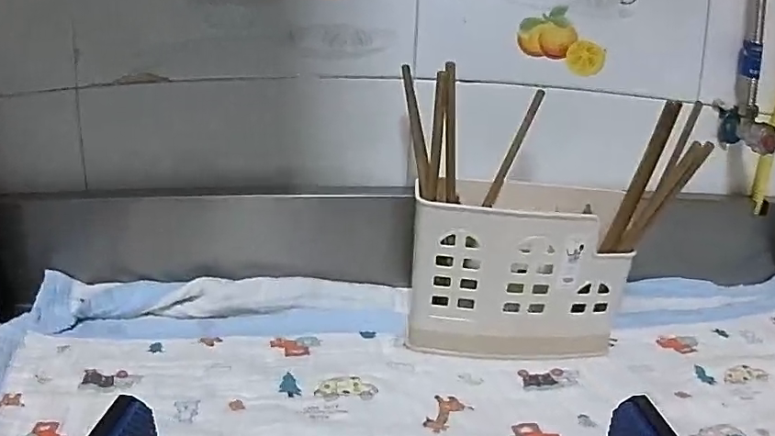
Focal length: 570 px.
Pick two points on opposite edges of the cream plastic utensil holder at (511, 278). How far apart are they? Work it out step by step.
Physical span ~ 15.5 cm
Edges: (515, 357), (527, 184)
Span in pixels = sqrt((527 - 515)**2 + (357 - 184)**2) = 173 px
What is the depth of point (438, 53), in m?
0.516
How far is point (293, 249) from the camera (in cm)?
54.7
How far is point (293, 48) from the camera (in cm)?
49.9
